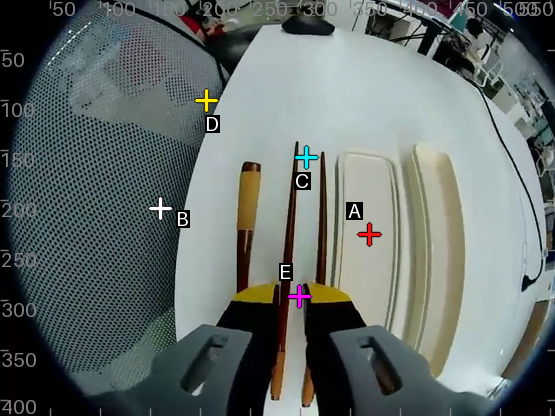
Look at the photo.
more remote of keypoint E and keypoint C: keypoint C
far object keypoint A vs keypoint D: keypoint D
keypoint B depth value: 14 cm
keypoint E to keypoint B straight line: 14 cm
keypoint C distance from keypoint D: 14 cm
